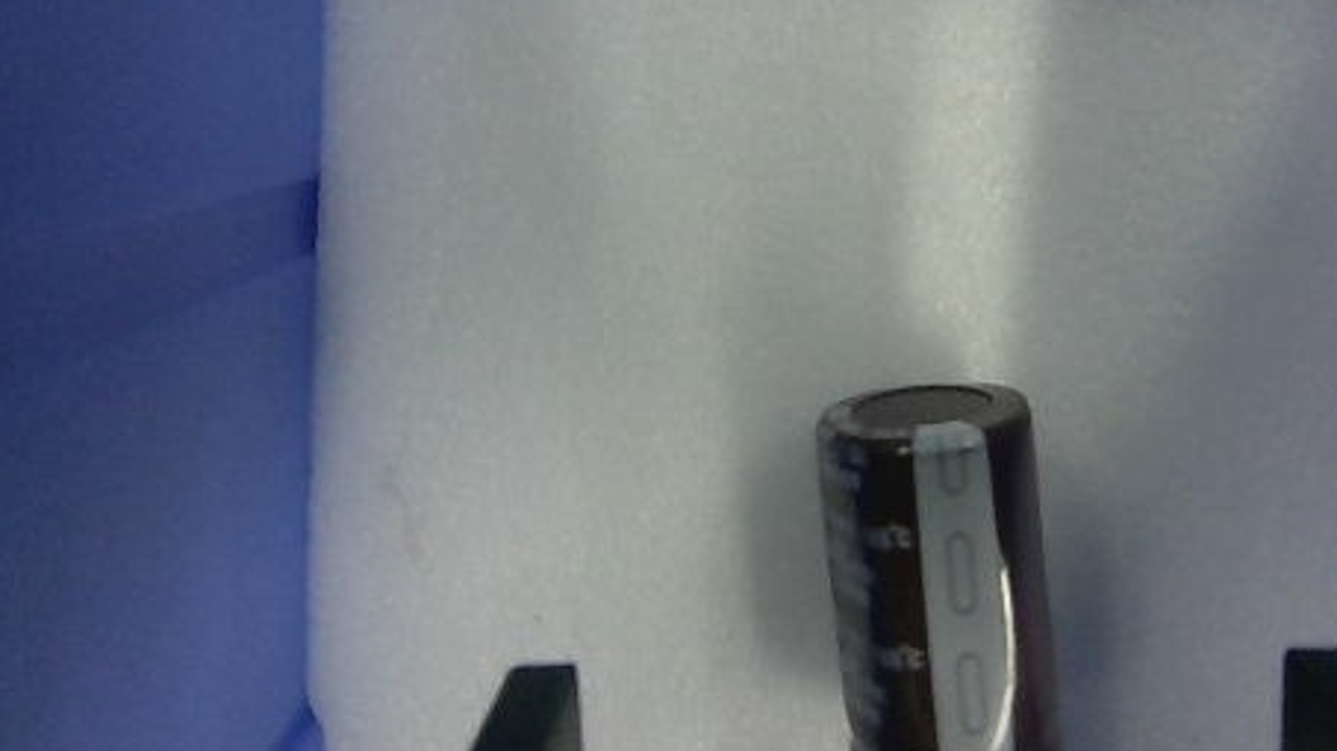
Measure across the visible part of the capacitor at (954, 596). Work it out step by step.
True span: about 2.9 cm
Endpoints: (836, 608), (1044, 588)
Span in the image = sqrt((1044 - 836)^2 + (608 - 588)^2) = 209 px
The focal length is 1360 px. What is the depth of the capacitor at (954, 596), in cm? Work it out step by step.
Depth = focal length * true span / span in the image = 1360 * 2.9 / 209 = 18.9 cm
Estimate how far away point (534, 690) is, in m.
0.140
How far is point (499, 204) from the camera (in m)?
0.205
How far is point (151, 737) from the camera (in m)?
0.161
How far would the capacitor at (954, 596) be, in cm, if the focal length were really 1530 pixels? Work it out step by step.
Depth = focal length * true span / span in the image = 1530 * 2.9 / 209 = 21.2 cm
